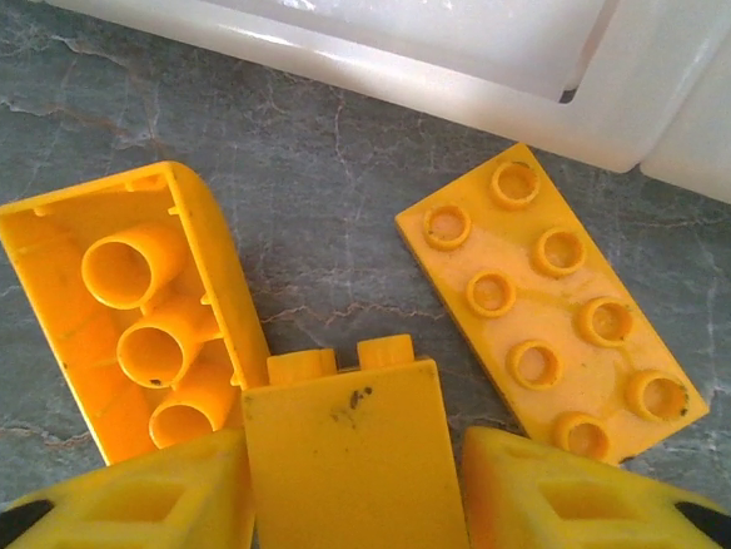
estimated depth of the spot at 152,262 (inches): 3.2
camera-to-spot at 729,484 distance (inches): 3.9
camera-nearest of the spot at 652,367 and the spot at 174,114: spot at 652,367
